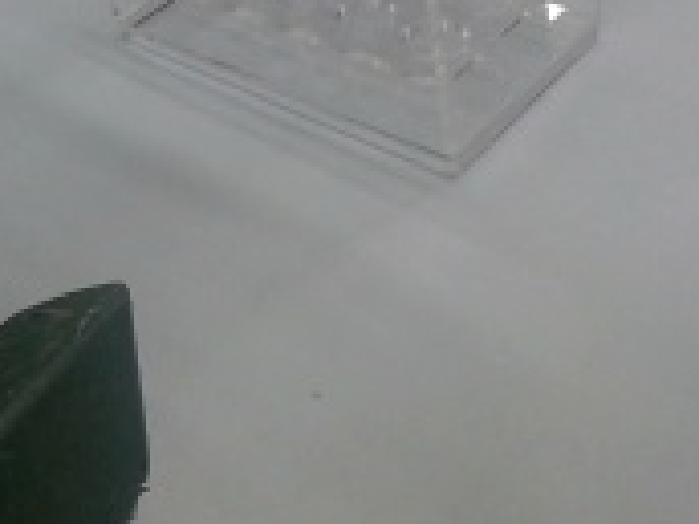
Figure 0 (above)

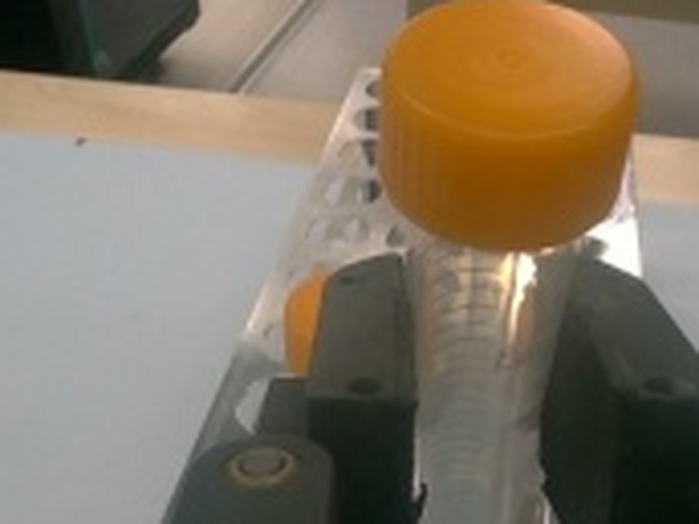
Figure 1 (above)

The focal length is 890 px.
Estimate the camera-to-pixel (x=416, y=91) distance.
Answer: approximately 6.3 centimeters
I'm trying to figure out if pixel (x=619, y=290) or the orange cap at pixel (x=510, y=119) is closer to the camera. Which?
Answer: the orange cap at pixel (x=510, y=119)
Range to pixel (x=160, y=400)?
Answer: approximately 30.8 centimeters
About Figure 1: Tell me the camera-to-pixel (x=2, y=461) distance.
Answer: approximately 28.9 centimeters
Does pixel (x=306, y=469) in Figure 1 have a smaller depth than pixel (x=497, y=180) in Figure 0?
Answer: yes
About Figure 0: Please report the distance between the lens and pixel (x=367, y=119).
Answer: approximately 27.7 centimeters
